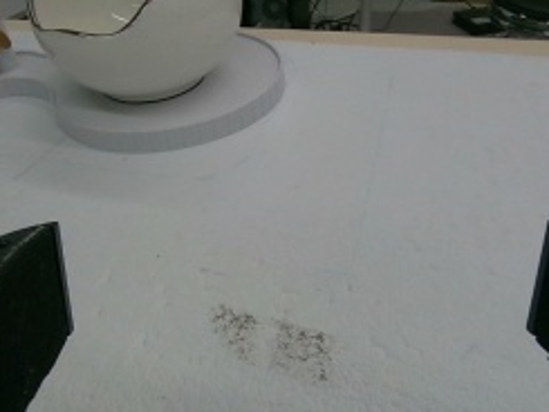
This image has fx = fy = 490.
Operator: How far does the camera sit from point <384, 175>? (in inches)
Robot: 10.6
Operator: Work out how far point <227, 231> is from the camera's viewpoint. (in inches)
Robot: 9.4
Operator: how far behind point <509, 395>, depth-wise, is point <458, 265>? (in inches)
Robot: 1.9
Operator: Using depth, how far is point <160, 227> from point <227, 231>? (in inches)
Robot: 1.4
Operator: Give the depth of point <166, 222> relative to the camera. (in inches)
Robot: 9.7
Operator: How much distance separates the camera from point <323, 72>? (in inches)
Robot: 14.7
